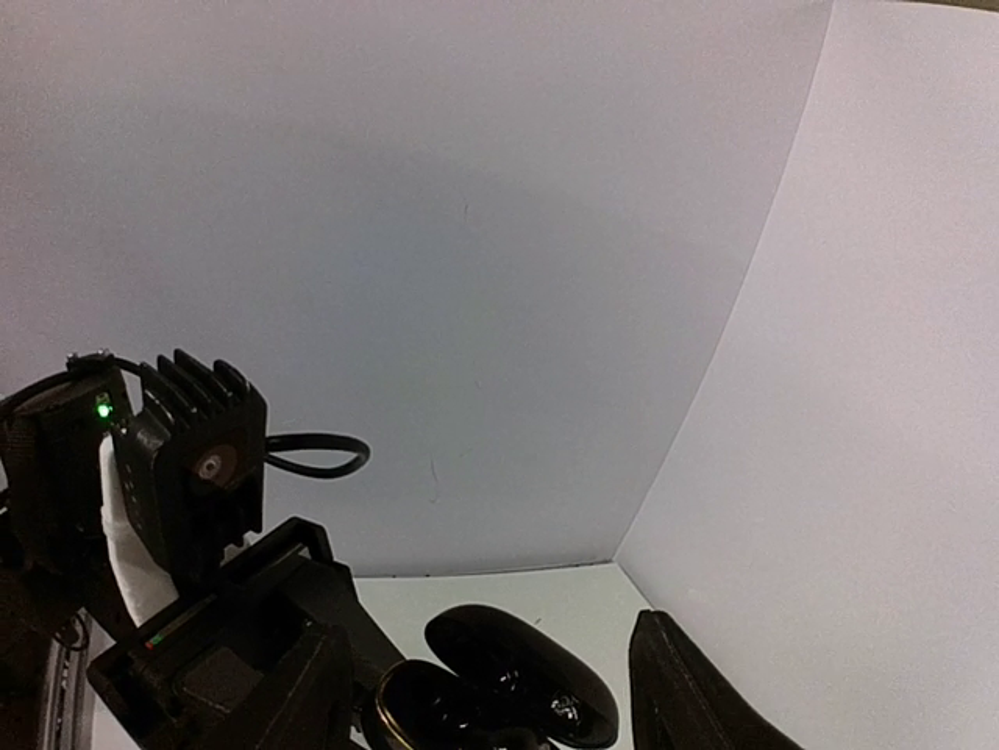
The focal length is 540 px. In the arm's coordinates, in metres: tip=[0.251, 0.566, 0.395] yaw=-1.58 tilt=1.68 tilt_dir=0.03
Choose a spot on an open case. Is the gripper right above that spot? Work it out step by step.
Open case: pixel (508, 694)
Where the gripper would land: (444, 729)
Gap right in the image ~ 0.014 m
Gap up in the image ~ 0.011 m
Image right, in the arm's axes = (cos(yaw), sin(yaw)) = (cos(-1.58), sin(-1.58)) = (-0.009, -1.000)
Image up, in the arm's axes = (-sin(yaw), cos(yaw)) = (1.000, -0.009)
Move = gap right * image right + gap up * image up = 0.014 * (-0.009, -1.000) + 0.011 * (1.000, -0.009) = (0.011, -0.014) m
Target = tip + move = (0.251, 0.566) + (0.011, -0.014) = (0.262, 0.552) m
Distance to move = sqrt(0.011**2 + (-0.014)**2) = 0.018 m
Lined up (within 0.02 m)? 0.018 < 0.02, so yes
